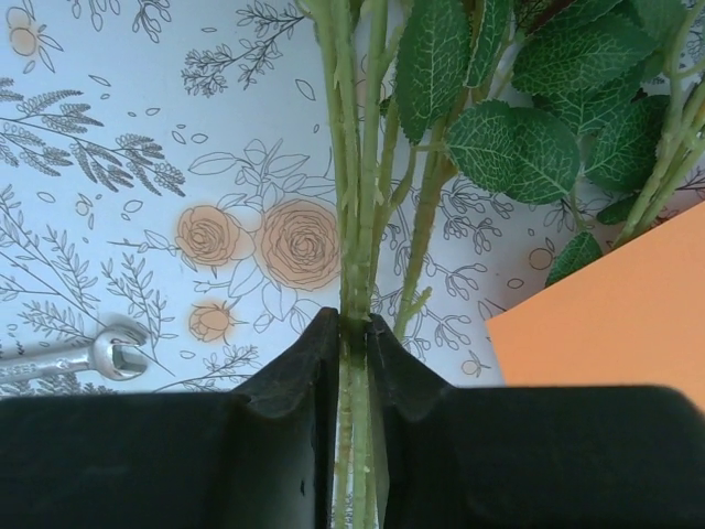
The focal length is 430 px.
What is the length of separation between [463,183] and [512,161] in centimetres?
2.4

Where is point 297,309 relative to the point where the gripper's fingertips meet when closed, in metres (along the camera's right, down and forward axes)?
(-0.023, 0.000, 0.040)

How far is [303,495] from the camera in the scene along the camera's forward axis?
0.213 feet

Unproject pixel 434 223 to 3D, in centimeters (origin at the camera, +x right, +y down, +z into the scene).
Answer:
(3.5, -1.7, 17.4)

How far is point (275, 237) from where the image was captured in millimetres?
182

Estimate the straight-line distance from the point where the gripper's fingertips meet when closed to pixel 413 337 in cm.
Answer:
4.8

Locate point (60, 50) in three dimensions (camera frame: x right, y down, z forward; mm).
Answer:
(-116, -86, 171)

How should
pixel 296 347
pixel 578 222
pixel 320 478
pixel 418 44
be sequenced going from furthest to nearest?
pixel 578 222
pixel 418 44
pixel 296 347
pixel 320 478

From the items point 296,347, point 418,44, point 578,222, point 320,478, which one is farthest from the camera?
point 578,222

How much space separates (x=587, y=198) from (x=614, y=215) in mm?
11

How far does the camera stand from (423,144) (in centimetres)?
16.3

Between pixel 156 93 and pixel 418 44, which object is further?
pixel 156 93

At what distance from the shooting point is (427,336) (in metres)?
0.186

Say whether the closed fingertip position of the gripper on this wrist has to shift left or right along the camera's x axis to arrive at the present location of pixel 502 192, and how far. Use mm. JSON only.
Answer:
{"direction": "right", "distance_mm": 54}

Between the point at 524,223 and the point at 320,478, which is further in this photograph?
the point at 524,223

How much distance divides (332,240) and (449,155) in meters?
0.060

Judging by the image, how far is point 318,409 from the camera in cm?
8.2

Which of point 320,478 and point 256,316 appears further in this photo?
point 256,316

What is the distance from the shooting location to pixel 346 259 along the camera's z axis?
14.8 centimetres

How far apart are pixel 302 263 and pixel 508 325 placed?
8.6 centimetres

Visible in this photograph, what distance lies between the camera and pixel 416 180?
0.170 m

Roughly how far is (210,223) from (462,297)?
11.0cm

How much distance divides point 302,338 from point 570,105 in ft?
0.387

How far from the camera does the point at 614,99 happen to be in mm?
144

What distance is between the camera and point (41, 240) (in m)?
0.193

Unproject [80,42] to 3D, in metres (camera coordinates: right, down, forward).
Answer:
(-0.106, -0.089, 0.170)

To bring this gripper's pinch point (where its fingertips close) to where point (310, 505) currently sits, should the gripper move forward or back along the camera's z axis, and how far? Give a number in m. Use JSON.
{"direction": "back", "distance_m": 0.078}
